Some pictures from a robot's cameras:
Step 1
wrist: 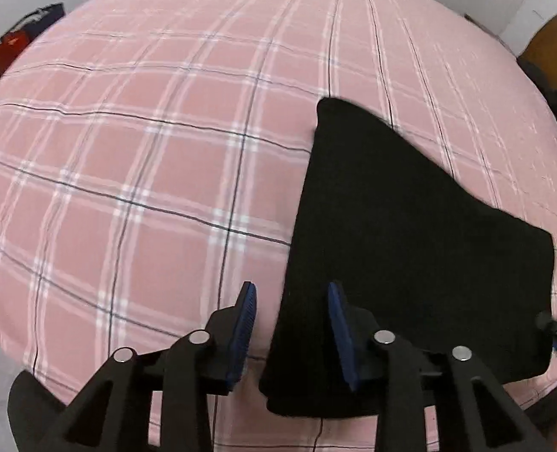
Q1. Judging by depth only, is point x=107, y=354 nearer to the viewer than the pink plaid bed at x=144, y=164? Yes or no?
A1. Yes.

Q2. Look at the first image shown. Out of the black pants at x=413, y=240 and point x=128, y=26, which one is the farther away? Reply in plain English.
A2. Of the two, the black pants at x=413, y=240 and point x=128, y=26, the farther is point x=128, y=26.

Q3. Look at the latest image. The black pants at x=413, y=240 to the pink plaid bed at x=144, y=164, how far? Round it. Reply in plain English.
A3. The real-world distance between the black pants at x=413, y=240 and the pink plaid bed at x=144, y=164 is approximately 0.25 metres.

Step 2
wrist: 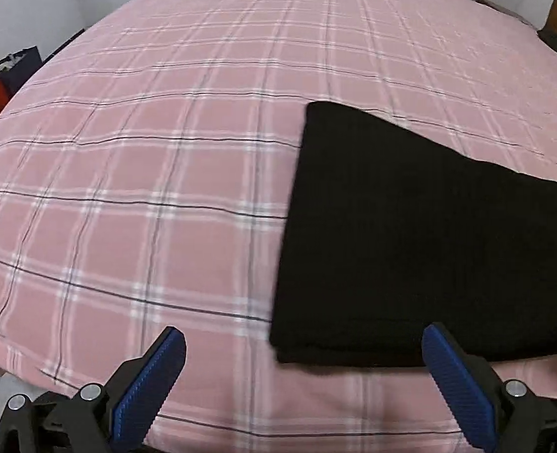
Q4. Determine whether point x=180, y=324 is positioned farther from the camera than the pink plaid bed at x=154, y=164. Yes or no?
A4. No.

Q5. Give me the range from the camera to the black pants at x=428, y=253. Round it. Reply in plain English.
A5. The estimated depth of the black pants at x=428, y=253 from the camera is 0.24 metres.

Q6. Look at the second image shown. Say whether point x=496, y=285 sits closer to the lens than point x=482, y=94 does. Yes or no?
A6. Yes.

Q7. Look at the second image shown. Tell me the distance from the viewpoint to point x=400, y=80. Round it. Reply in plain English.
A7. The camera is separated from point x=400, y=80 by 0.40 metres.

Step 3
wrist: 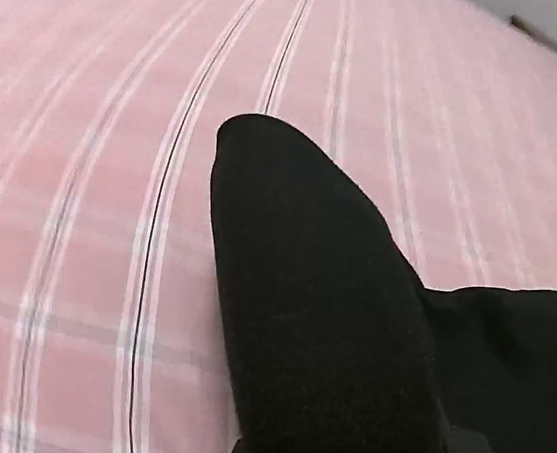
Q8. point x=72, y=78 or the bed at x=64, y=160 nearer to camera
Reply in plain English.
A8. The nearer to the camera, of point x=72, y=78 and the bed at x=64, y=160, is the bed at x=64, y=160.

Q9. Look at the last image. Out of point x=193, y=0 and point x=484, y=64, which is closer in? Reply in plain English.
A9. Of point x=193, y=0 and point x=484, y=64, nearest the camera position is point x=193, y=0.

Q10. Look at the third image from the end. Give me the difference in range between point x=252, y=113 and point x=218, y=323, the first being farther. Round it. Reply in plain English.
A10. From the viewpoint, point x=252, y=113 is farther than point x=218, y=323 by approximately 0.15 metres.

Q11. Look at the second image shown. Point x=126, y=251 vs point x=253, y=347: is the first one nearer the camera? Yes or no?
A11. No.

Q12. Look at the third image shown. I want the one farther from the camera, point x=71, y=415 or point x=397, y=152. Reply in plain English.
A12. Between point x=71, y=415 and point x=397, y=152, the greater distance from the camera belongs to point x=397, y=152.

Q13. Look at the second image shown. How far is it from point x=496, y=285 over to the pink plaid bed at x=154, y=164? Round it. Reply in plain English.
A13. Taking depth into account, point x=496, y=285 and the pink plaid bed at x=154, y=164 are 0.35 metres apart.

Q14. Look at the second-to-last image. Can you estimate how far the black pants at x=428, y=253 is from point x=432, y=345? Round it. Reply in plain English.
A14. In the real scene, point x=432, y=345 and the black pants at x=428, y=253 are separated by 0.15 metres, point to point.

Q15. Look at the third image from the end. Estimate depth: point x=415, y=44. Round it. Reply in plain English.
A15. From the lens, point x=415, y=44 is about 0.40 metres away.

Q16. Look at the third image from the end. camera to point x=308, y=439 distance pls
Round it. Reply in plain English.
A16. Along the camera's viewing axis, point x=308, y=439 is 0.15 metres out.

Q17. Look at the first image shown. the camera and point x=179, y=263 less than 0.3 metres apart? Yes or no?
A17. Yes.

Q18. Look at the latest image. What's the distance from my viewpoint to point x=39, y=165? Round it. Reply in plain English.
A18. Seen from the camera, point x=39, y=165 lies at a depth of 0.34 metres.

